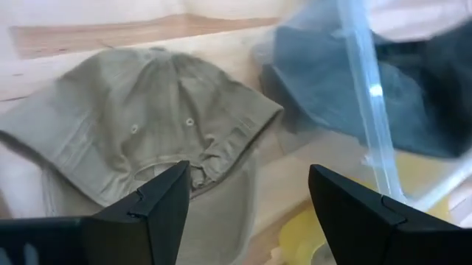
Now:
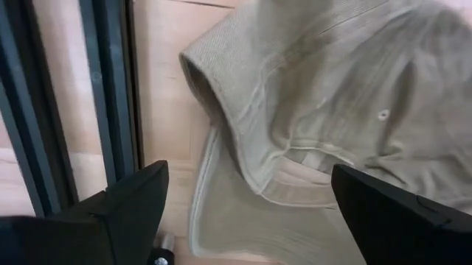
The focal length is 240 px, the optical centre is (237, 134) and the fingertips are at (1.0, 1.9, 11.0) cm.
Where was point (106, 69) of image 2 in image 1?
out of view
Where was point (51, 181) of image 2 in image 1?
out of view
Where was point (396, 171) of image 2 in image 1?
[215, 152]
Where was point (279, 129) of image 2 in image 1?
[115, 159]
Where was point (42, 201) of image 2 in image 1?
out of view
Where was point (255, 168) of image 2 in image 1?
[103, 191]
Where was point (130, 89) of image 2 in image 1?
out of view
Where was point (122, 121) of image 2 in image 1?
out of view
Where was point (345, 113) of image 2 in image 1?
[162, 130]
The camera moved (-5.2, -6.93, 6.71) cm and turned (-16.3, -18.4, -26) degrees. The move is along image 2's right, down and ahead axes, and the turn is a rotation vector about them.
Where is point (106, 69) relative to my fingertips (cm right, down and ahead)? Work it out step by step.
Match in image 1: out of view, so can't triangulate
Depth by eye: about 13.7 cm
Right of the camera: about -7.6 cm
Down from the camera: about -3.8 cm
From the fingertips = (right, down, depth) - fingertips = (-7.6, -3.8, 13.7) - (1.0, 1.9, 11.0) = (-8.6, -5.7, 2.7) cm
If I closed now, would that point be between the fingertips? no
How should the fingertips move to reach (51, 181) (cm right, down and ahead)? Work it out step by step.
Match in image 1: out of view, so can't triangulate
Depth by eye: about 16.8 cm
Right of the camera: about -13.3 cm
Down from the camera: about 3.3 cm
From the fingertips = (right, down, depth) - fingertips = (-13.3, 3.3, 16.8) - (1.0, 1.9, 11.0) = (-14.3, 1.4, 5.8) cm
If I closed now, would that point be between the fingertips? no
